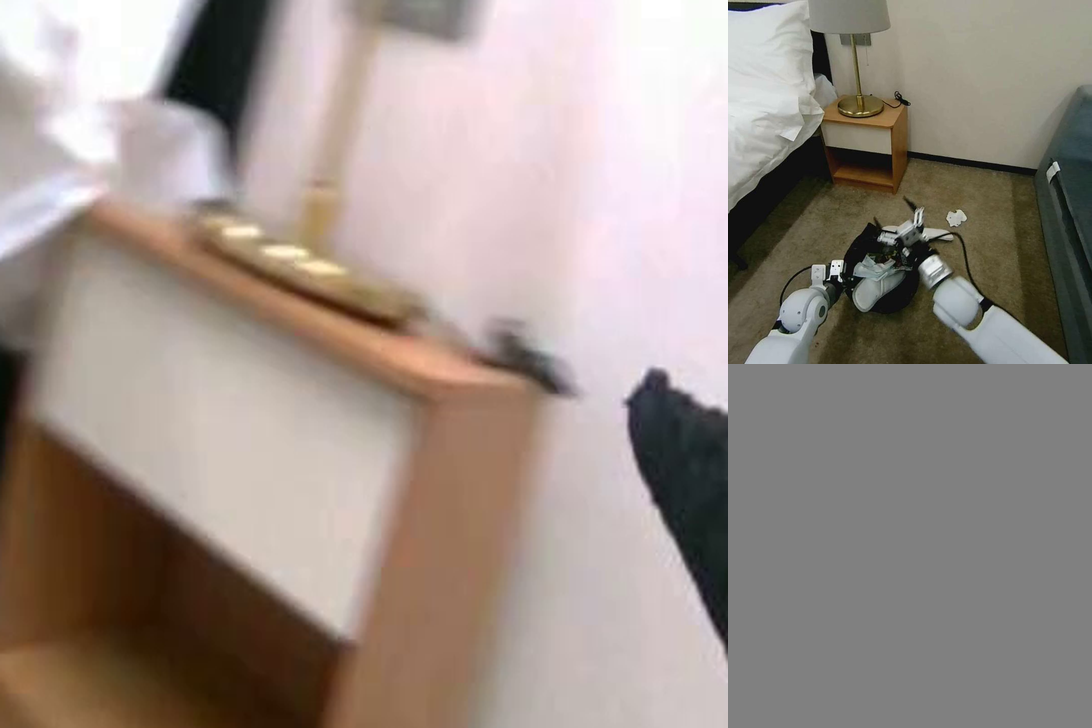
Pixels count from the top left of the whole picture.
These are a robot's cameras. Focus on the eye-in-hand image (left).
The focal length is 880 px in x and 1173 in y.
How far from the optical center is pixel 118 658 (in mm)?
968

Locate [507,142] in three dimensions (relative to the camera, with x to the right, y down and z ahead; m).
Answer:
(0.150, -0.182, 1.017)

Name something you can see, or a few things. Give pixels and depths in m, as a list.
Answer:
- nightstand (244, 481): 0.688 m

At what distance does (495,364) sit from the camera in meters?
0.862

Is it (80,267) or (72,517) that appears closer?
(80,267)

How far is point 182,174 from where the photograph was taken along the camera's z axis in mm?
1076

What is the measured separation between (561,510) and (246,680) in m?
0.388

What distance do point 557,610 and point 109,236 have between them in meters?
0.565

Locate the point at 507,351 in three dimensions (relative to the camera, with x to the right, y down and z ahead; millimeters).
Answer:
(136, -9, 913)

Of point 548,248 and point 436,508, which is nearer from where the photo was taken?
point 436,508

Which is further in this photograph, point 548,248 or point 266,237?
point 548,248

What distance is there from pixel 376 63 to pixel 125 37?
0.310m

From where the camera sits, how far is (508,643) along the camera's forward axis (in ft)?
3.323

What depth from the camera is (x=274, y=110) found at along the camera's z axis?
1163 mm

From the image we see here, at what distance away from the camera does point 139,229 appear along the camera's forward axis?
2.386 ft

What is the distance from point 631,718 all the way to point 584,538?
0.143m

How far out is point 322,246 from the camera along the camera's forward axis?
819mm

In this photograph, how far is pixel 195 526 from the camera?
2.340 ft
